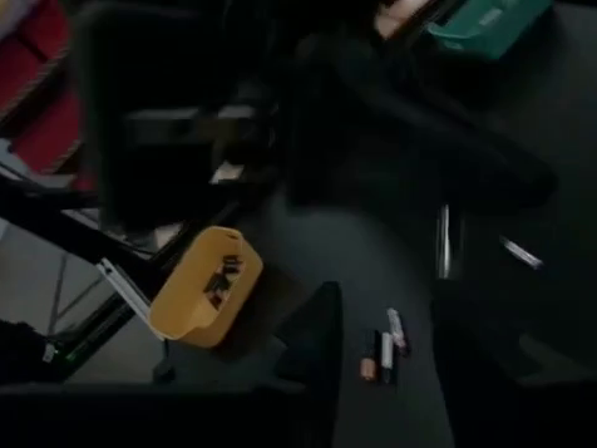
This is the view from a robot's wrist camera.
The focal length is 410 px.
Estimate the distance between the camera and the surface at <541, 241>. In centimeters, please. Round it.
Maybe 35 centimeters.
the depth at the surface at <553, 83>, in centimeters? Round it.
That's 44 centimeters.
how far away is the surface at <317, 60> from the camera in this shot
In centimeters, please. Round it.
Looks like 13 centimeters.
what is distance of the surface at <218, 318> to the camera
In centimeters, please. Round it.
It's roughly 51 centimeters from the lens.
